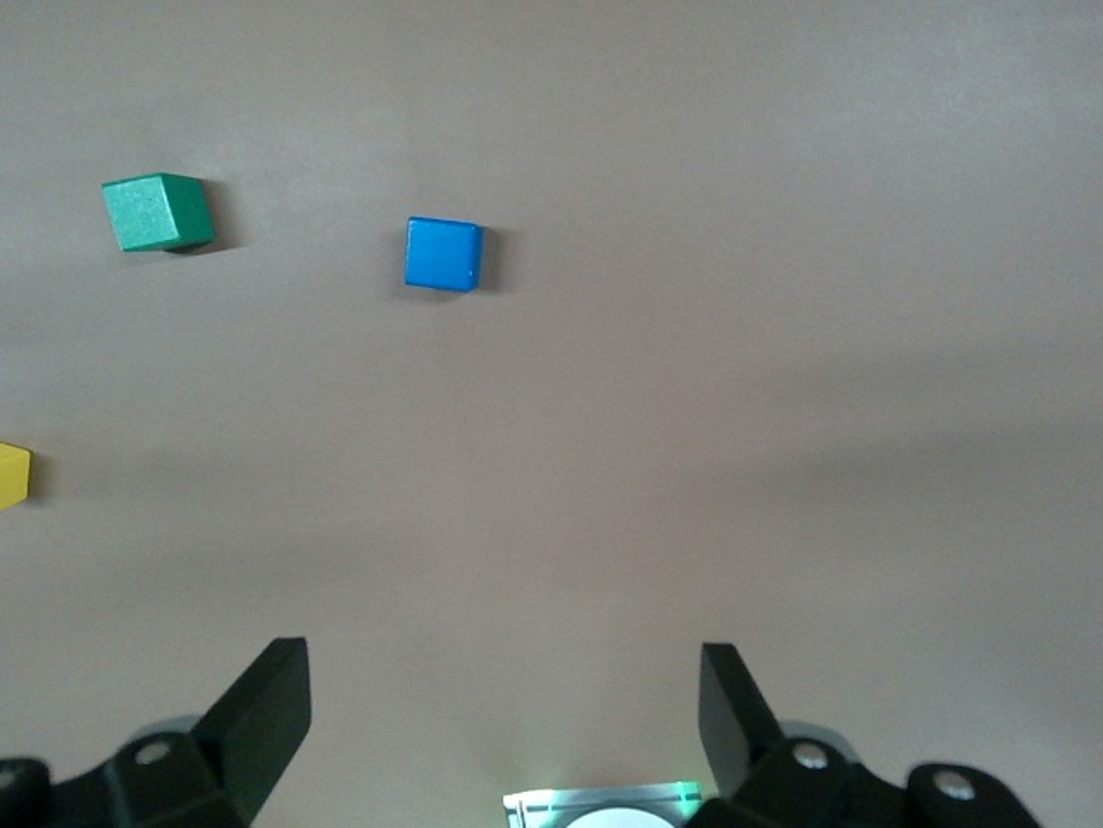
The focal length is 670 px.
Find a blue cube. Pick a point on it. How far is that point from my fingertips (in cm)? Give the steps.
Where the fingertips would meet: at (512, 659), depth ≈ 16.4 cm
Blue cube: at (443, 256), depth ≈ 48.8 cm
Forward = object depth - fingertip depth = 48.8 - 16.4 = 32.4 cm
Right of the fingertips ≈ -7.1 cm
Down from the fingertips ≈ -17.7 cm
Total distance = √(forward² + right² + down²) = √(32.4² + (-7.1)² + (-17.7)²) = 37.6 cm
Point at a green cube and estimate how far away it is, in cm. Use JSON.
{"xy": [154, 213], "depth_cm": 48.5}
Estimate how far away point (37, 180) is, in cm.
53.3
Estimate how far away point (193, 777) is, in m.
0.104
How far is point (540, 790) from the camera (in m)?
0.661
